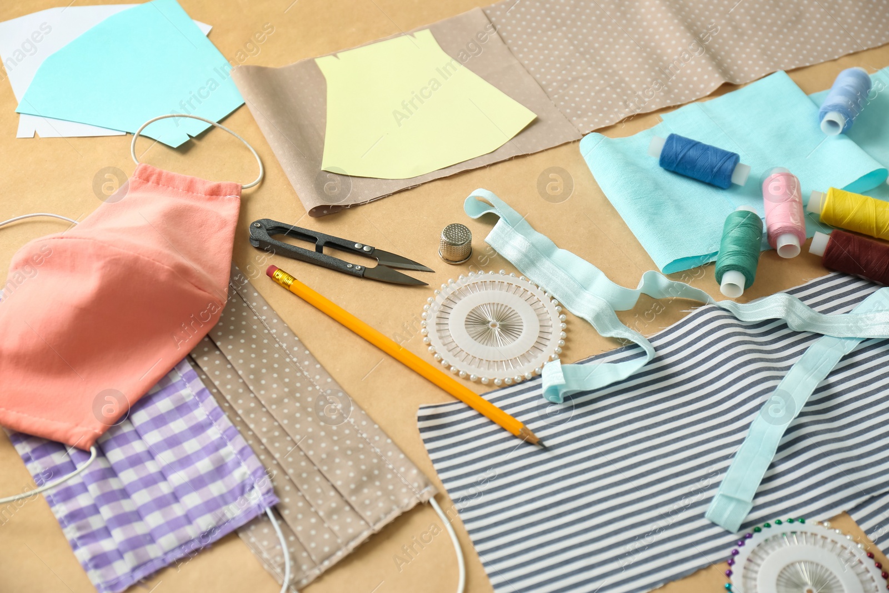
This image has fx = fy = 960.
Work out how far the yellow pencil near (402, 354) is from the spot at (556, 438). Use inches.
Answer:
Approx. 4 in
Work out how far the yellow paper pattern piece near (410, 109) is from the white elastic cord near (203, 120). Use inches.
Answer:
Approx. 5 in
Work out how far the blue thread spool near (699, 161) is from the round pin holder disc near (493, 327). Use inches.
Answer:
Approx. 7 in
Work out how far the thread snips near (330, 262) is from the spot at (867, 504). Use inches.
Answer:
Approx. 12 in
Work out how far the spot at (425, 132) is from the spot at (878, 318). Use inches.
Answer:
Approx. 11 in
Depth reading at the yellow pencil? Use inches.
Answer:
Approx. 20 in
